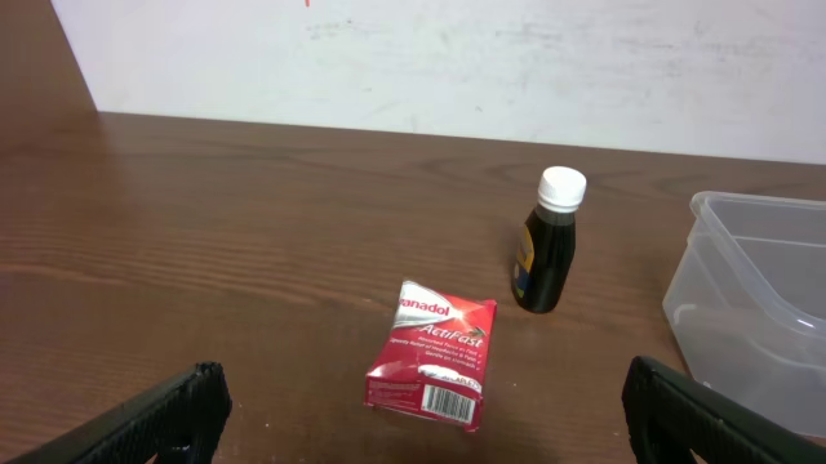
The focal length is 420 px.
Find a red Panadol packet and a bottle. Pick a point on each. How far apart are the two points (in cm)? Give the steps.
Red Panadol packet: pixel (426, 375), depth ≈ 24.1 cm
Bottle: pixel (549, 231), depth ≈ 28.5 cm
Difference in the image plane ≈ 11.9 cm
Depth difference = 28.5 - 24.1 = 4.4 cm
Straight-line distance = sqrt(difference in the image plane^2 + depth difference^2) = sqrt(11.9^2 + 4.4^2) = 12.7 cm
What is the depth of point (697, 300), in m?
0.292
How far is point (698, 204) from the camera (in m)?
0.290
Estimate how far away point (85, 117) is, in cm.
61.0
